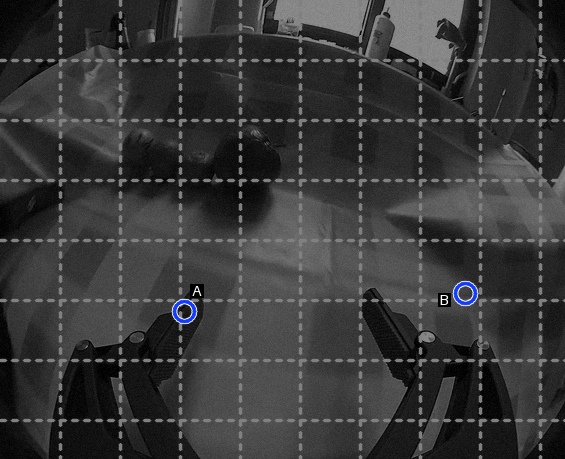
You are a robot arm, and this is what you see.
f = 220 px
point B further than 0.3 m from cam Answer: No.
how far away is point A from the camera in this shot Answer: 0.087 m.
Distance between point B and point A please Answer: 0.252 m.
